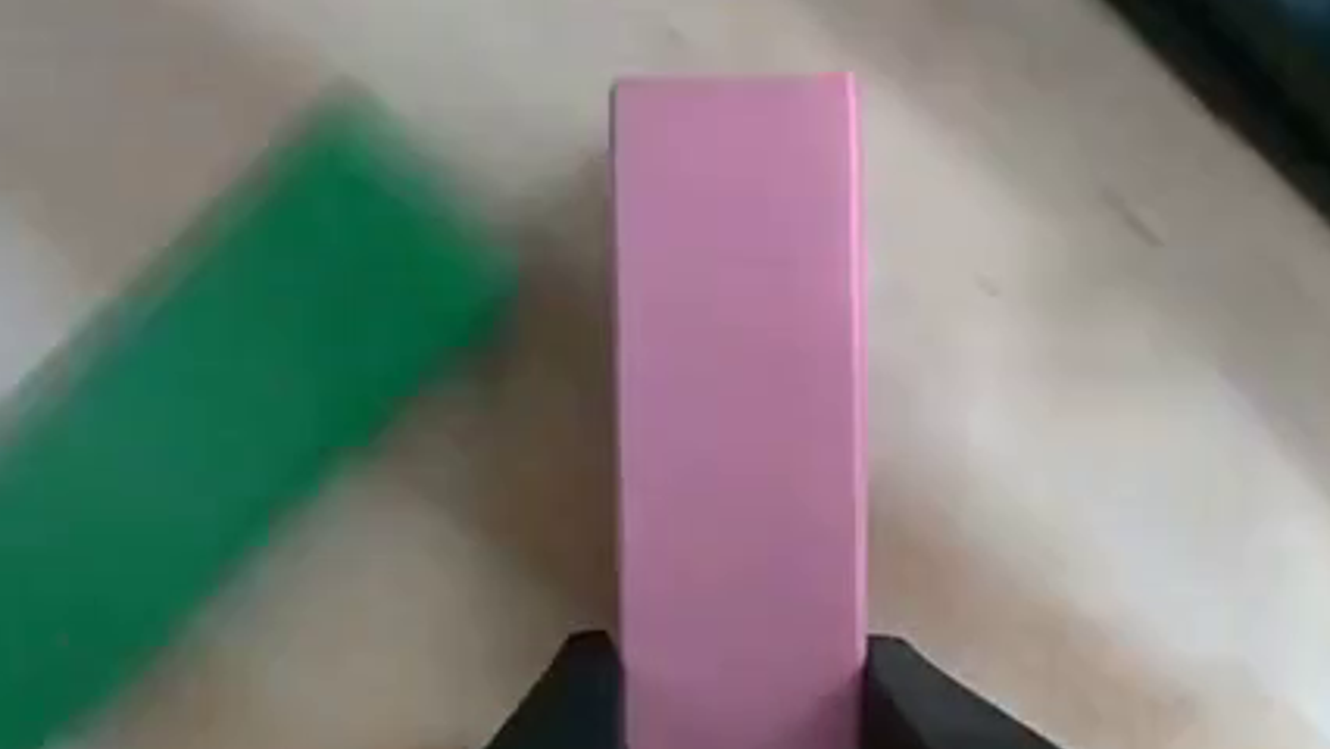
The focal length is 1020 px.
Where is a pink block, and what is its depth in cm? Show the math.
Pixel: (735, 148)
Endpoints: (620, 461), (860, 458)
Size in pixels = √((860 - 620)² + (461 - 458)²) = 240 px
Physical size ≈ 2.4 cm
Depth = focal length × physical size / size in pixels = 1020 × 2.4 / 240 = 10.2 cm
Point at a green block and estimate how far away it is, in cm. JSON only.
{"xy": [4, 603], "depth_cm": 10.2}
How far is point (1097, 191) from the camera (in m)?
0.138
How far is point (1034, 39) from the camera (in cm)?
13.5
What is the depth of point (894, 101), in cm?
13.1
